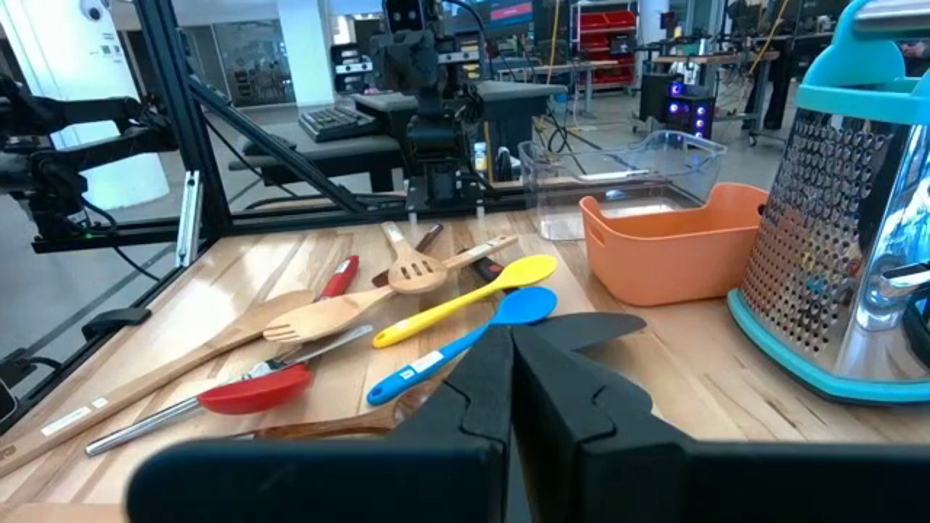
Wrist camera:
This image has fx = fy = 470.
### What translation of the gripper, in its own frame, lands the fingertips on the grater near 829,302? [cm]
Measured from the fingertips in gripper coordinates, the grater near 829,302 lies 23.7 cm to the right, 8.2 cm down and 19.5 cm forward.

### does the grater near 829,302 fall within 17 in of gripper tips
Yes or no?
Yes.

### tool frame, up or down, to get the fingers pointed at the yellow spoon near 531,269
In the tool frame, pointing straight at the yellow spoon near 531,269 requires the gripper to move down.

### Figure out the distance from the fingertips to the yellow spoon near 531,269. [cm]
37.9 cm away.

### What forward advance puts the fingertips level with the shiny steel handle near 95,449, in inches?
6.7 in or so.

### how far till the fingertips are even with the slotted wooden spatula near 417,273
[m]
0.361 m more.

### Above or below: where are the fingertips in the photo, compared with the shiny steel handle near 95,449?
The fingertips appear above the shiny steel handle near 95,449 in the photo.

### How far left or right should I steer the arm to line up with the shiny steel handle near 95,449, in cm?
Maybe 27.4 cm to the left.

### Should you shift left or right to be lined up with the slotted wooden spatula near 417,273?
Left!

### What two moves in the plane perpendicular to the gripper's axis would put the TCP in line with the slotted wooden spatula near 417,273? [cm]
Move the gripper 6.1 cm to the left and 12.7 cm down.

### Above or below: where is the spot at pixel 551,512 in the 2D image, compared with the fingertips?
The spot at pixel 551,512 appears below the fingertips in the 2D image.

